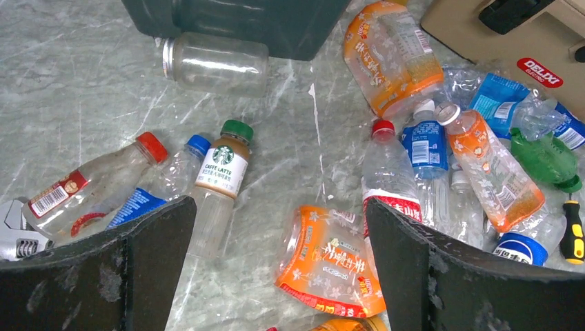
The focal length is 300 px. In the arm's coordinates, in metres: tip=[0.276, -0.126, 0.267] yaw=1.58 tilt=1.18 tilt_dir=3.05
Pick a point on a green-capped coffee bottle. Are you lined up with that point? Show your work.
Green-capped coffee bottle: at (221, 172)
Spot straight below the gripper: (240, 232)
Error right in the image ≈ -0.029 m
Error up in the image ≈ 0.063 m
Image right, in the arm's axes = (cos(yaw), sin(yaw)) = (cos(1.58), sin(1.58)) = (-0.009, 1.000)
Image up, in the arm's axes = (-sin(yaw), cos(yaw)) = (-1.000, -0.009)
Move = error right × image right + error up × image up = -0.029 × (-0.009, 1.000) + 0.063 × (-1.000, -0.009) = (-0.063, -0.030) m
Target = tip + move = (0.276, -0.126) + (-0.063, -0.030) = (0.213, -0.156) m
Length of the move = √((-0.063)² + (-0.030)²) = 0.070 m
Lined up (within 0.02 m)? 0.070 ≥ 0.02, so no
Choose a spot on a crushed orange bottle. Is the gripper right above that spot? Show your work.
Crushed orange bottle: at (331, 262)
Spot straight below the gripper: (240, 232)
Error right in the image ≈ 0.105 m
Error up in the image ≈ -0.035 m
Image right, in the arm's axes = (cos(yaw), sin(yaw)) = (cos(1.58), sin(1.58)) = (-0.009, 1.000)
Image up, in the arm's axes = (-sin(yaw), cos(yaw)) = (-1.000, -0.009)
Move = error right × image right + error up × image up = 0.105 × (-0.009, 1.000) + (-0.035) × (-1.000, -0.009) = (0.034, 0.105) m
Target = tip + move = (0.276, -0.126) + (0.034, 0.105) = (0.310, -0.021) m
Length of the move = √(0.034² + 0.105²) = 0.110 m
Lined up (within 0.02 m)? 0.110 ≥ 0.02, so no
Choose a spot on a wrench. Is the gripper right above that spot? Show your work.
Wrench: at (17, 234)
Spot straight below the gripper: (240, 232)
Error right in the image ≈ -0.240 m
Error up in the image ≈ -0.011 m
Image right, in the arm's axes = (cos(yaw), sin(yaw)) = (cos(1.58), sin(1.58)) = (-0.009, 1.000)
Image up, in the arm's axes = (-sin(yaw), cos(yaw)) = (-1.000, -0.009)
Move = error right × image right + error up × image up = -0.240 × (-0.009, 1.000) + (-0.011) × (-1.000, -0.009) = (0.013, -0.240) m
Target = tip + move = (0.276, -0.126) + (0.013, -0.240) = (0.289, -0.366) m
Length of the move = √(0.013² + (-0.240)²) = 0.240 m
Lined up (within 0.02 m)? 0.240 ≥ 0.02, so no
